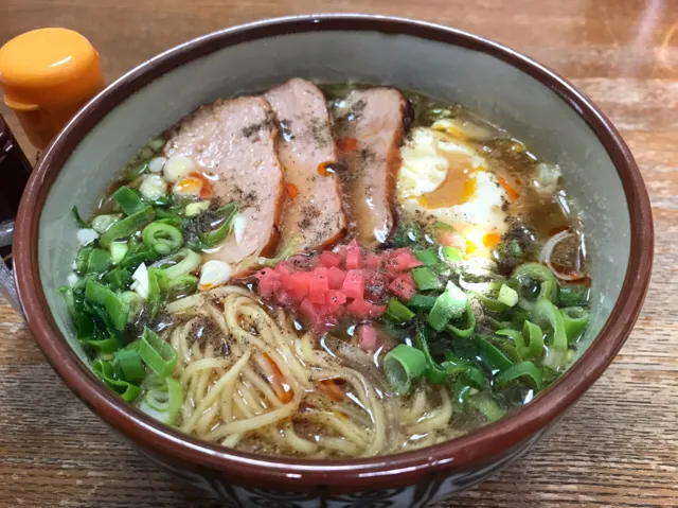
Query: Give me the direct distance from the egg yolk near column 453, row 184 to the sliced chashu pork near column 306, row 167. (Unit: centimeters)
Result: 5.3
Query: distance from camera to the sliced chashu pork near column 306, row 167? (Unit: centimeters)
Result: 34.1
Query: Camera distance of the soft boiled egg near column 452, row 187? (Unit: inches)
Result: 13.2
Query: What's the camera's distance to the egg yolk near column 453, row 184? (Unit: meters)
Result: 0.337
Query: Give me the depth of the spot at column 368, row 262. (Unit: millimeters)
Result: 303
